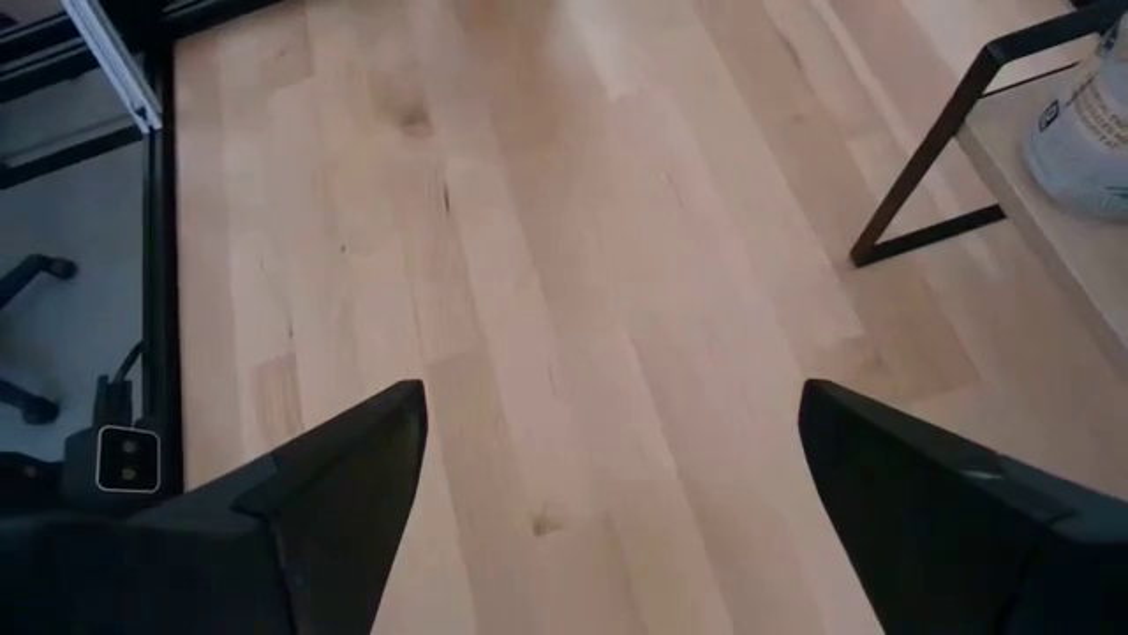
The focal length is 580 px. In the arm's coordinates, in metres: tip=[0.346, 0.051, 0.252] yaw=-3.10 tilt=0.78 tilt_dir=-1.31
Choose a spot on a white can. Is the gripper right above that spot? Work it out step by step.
White can: at (1079, 138)
Spot straight below the gripper: (673, 510)
Error right in the image ≈ 0.153 m
Error up in the image ≈ 0.109 m
Image right, in the arm's axes = (cos(yaw), sin(yaw)) = (cos(-3.10), sin(-3.10)) = (-0.999, -0.042)
Image up, in the arm's axes = (-sin(yaw), cos(yaw)) = (0.042, -0.999)
Move = error right × image right + error up × image up = 0.153 × (-0.999, -0.042) + 0.109 × (0.042, -0.999) = (-0.148, -0.115) m
Target = tip + move = (0.346, 0.051) + (-0.148, -0.115) = (0.198, -0.064) m
Distance to move = √((-0.148)² + (-0.115)²) = 0.187 m
Lined up (within 0.02 m)? 0.187 ≥ 0.02, so no
